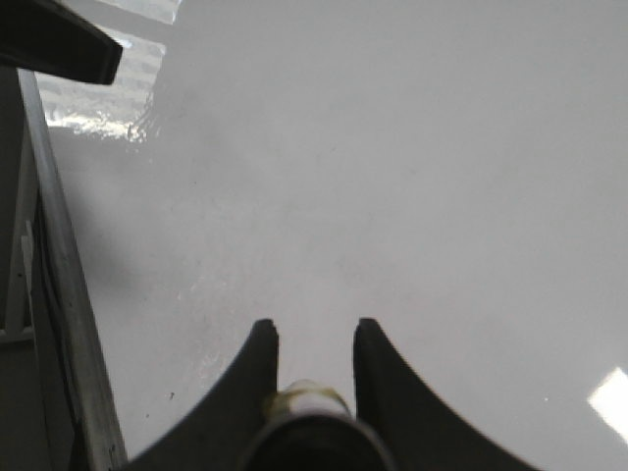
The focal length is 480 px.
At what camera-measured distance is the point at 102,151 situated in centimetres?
46.5

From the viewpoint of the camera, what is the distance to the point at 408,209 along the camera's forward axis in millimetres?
319

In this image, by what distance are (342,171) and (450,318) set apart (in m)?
0.138

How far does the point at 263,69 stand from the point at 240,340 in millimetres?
279

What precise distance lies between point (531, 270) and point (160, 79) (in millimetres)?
416

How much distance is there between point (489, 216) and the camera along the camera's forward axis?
298 mm

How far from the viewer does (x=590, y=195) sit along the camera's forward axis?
0.284 m

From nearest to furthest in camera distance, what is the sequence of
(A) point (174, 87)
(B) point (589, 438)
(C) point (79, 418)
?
(B) point (589, 438)
(C) point (79, 418)
(A) point (174, 87)

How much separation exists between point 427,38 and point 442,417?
39.5 cm

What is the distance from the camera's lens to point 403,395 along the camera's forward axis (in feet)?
0.259

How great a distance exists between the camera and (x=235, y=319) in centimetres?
30.7

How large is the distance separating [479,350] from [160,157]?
12.40 inches

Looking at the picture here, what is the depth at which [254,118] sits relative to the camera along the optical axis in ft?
1.398

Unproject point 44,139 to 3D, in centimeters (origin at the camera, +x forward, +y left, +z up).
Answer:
(49.5, 27.9, 8.7)

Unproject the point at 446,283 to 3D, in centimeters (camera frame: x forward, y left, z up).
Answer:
(28.2, -7.6, -3.4)

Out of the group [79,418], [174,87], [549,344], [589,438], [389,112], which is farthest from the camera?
[174,87]

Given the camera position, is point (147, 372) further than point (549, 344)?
Yes

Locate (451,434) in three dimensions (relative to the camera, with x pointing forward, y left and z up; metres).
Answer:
(0.068, -0.019, -0.029)

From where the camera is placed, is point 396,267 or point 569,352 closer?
point 569,352

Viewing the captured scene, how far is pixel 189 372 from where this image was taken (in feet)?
0.963

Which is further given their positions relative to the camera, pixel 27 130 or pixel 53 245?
pixel 27 130

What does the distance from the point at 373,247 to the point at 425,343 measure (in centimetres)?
7.2

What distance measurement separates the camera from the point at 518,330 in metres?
0.256
